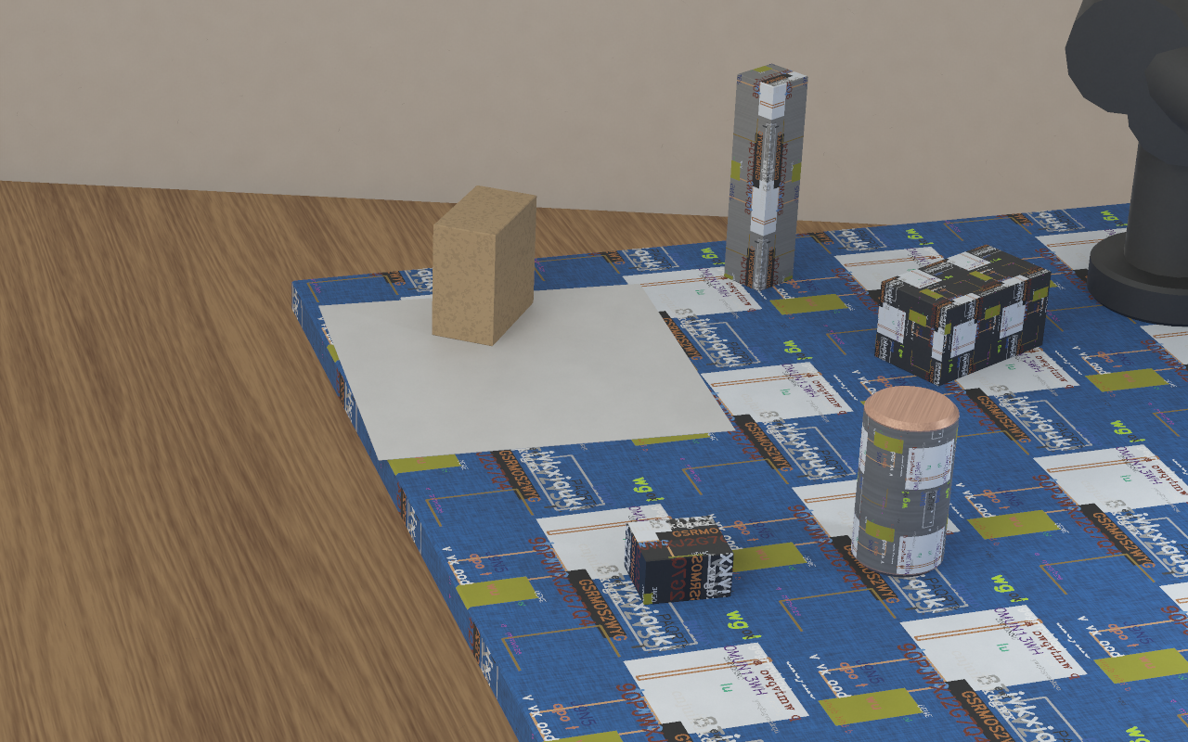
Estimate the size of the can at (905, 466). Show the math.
Physical size ≈ 13.4 cm
Opposite edges: (893, 576), (914, 387)
Size in pixels = sqrt((914 - 893)^2 + (576 - 387)^2) = 190 px
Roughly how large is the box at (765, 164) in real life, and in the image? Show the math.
Physical size ≈ 19.6 cm
Opposite edges: (756, 289), (773, 64)
Size in pixels = sqrt((773 - 756)^2 + (289 - 64)^2) = 226 px
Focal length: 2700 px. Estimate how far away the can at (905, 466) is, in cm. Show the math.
Depth = focal length * physical size / size in pixels = 2700 * 13.4 / 190 = 190.4 cm
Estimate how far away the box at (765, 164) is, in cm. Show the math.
Depth = focal length * physical size / size in pixels = 2700 * 19.6 / 226 = 234.2 cm
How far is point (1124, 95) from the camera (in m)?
2.240
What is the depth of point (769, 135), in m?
2.273
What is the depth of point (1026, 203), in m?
4.587
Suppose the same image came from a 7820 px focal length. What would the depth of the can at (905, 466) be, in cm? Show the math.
Depth = focal length * physical size / size in pixels = 7820 * 13.4 / 190 = 551.5 cm
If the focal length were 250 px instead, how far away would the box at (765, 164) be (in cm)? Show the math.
Depth = focal length * physical size / size in pixels = 250 * 19.6 / 226 = 21.7 cm
